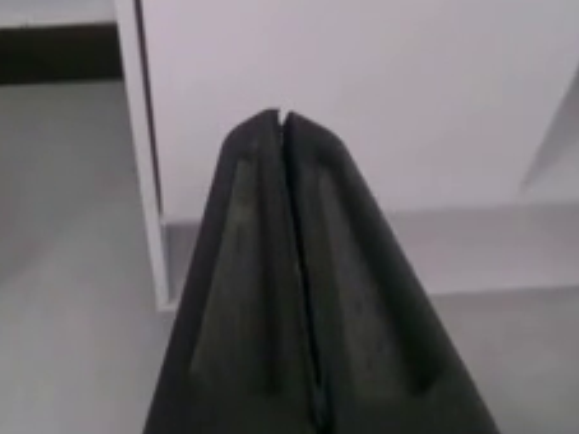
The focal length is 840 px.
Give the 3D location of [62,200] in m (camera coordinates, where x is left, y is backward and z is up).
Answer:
(0.214, -0.769, 0.015)

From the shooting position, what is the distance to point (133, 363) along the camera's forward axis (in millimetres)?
687

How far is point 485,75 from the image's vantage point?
1.683ft

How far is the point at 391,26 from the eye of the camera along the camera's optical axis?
0.47m

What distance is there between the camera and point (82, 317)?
70.5 cm

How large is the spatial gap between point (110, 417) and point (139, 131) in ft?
0.87

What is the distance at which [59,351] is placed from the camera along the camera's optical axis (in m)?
0.69

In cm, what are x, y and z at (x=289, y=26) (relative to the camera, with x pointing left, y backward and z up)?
(0.1, -45.9, 10.5)

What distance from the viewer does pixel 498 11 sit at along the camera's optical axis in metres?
0.47

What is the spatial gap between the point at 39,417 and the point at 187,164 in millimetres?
258

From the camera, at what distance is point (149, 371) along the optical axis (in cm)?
68.3

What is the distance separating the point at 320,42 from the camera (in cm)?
47.2

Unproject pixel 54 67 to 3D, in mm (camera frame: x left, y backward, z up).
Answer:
(242, -834, 153)

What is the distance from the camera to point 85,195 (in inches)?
30.49
